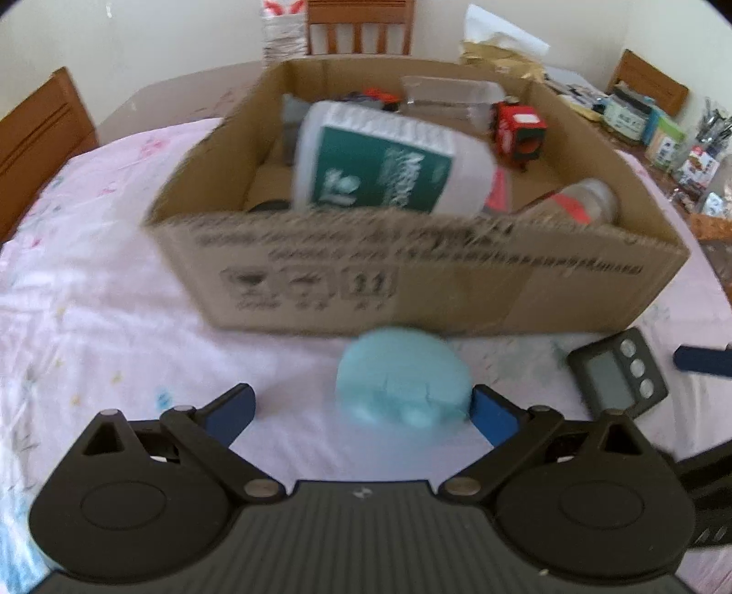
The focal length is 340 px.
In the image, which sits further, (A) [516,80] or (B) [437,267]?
(A) [516,80]

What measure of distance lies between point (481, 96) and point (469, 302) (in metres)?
0.213

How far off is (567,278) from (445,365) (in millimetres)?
65

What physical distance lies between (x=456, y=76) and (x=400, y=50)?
37.12 inches

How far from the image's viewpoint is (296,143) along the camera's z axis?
0.206 metres

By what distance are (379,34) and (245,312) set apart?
3.867 ft

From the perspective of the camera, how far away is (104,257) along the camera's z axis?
19.6cm

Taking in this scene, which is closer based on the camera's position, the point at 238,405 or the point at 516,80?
the point at 238,405

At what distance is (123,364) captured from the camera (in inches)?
6.11

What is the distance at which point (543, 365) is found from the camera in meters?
0.162

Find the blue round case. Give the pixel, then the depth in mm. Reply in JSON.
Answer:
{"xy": [405, 381], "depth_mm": 130}

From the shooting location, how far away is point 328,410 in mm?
149

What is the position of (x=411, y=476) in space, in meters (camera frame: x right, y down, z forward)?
(0.021, 0.073, 0.132)

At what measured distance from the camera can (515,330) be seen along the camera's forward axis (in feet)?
0.529

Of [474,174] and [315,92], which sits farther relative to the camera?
[315,92]

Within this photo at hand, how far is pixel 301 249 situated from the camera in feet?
0.384

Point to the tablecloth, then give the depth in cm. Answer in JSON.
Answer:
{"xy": [114, 293], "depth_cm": 17.9}

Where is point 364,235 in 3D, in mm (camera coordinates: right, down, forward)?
(1, -24, 111)

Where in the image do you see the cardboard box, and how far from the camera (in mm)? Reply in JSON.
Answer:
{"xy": [411, 283], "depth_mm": 132}

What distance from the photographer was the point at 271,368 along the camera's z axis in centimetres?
15.9
